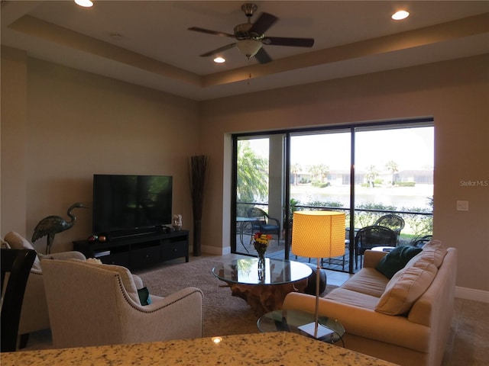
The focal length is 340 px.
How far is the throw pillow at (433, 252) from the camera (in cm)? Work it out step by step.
Edge pixels: (422, 247), (442, 261)
Real size ≈ 20.8 cm
Size in pixels = √((442 − 422)² + (261 − 247)²) = 24 px
Depth = focal length × real size ÷ size in pixels = 340 × 20.8 ÷ 24 = 294.7 cm
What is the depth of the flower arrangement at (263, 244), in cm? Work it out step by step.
Edge pixels: (260, 232), (260, 256)
Real size ≈ 26.1 cm
Size in pixels = 256 − 232 = 24 px
Depth = focal length × real size ÷ size in pixels = 340 × 26.1 ÷ 24 = 369.8 cm
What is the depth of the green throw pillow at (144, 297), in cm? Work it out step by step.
Edge pixels: (142, 287), (146, 305)
Real size ≈ 12.5 cm
Size in pixels = √((146 − 142)² + (305 − 287)²) = 18 px
Depth = focal length × real size ÷ size in pixels = 340 × 12.5 ÷ 18 = 236.1 cm
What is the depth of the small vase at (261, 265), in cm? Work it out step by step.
Edge pixels: (261, 253), (261, 280)
Real size ≈ 30.5 cm
Size in pixels = 280 − 253 = 27 px
Depth = focal length × real size ÷ size in pixels = 340 × 30.5 ÷ 27 = 384.1 cm
